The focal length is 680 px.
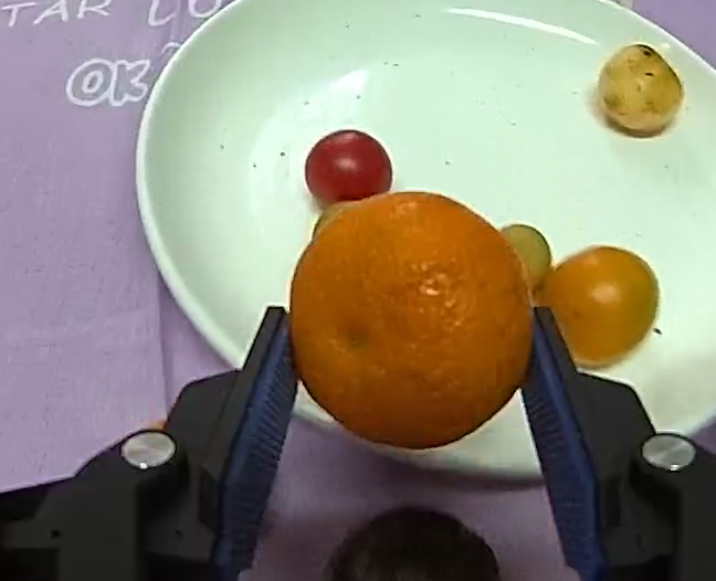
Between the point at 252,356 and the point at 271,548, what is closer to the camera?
the point at 252,356

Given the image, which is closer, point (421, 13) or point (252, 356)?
point (252, 356)

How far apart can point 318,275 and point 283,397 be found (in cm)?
2.1

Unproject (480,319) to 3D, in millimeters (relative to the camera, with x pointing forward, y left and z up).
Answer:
(104, -19, -5)

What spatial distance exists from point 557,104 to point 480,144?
4.9 cm

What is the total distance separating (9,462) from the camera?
189 mm

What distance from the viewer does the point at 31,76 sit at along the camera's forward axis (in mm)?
275

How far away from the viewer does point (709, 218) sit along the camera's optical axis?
0.836 ft

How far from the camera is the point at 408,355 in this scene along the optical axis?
102 millimetres

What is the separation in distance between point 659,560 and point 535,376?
4.2 cm

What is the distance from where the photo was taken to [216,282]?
8.23 inches

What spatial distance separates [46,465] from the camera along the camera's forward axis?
0.190m

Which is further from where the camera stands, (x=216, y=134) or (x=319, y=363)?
(x=216, y=134)

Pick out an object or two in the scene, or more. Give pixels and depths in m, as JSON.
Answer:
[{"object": "cherry tomato", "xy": [348, 167], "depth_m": 0.227}, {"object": "speckled yellow fruit", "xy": [642, 87], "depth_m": 0.261}, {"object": "white plate", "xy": [462, 44], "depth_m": 0.302}]

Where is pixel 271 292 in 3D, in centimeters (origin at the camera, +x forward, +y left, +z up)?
(22.3, 2.8, -0.1)

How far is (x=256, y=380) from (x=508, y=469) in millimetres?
92

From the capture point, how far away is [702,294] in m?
0.233

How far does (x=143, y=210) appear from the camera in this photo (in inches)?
8.02
